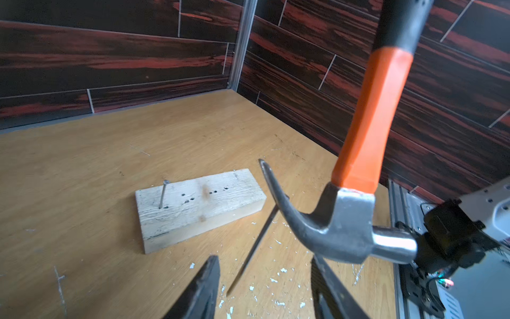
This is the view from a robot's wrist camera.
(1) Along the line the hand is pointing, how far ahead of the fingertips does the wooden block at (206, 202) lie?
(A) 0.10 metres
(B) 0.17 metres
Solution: B
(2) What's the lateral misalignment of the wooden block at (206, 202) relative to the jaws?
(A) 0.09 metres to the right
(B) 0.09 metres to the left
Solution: B
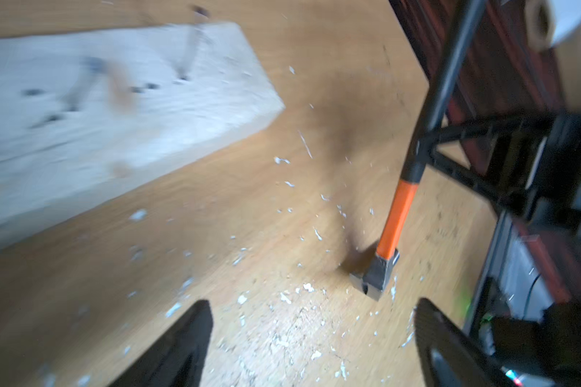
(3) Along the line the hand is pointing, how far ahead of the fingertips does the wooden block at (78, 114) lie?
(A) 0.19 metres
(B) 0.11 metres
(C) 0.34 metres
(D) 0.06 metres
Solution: D
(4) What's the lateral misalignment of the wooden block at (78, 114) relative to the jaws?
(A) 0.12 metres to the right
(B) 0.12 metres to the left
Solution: B
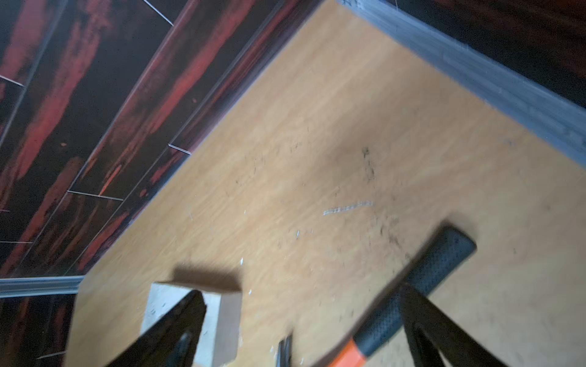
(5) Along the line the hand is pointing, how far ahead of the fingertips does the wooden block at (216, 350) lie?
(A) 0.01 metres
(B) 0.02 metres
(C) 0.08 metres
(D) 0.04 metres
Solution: C
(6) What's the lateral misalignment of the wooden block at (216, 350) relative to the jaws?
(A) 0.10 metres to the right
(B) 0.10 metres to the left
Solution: B
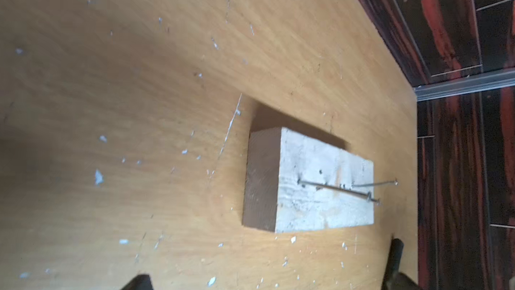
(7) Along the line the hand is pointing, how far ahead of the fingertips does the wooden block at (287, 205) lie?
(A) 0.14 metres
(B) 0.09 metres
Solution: B
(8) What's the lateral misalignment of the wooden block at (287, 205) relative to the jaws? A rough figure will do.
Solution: 0.02 metres to the right
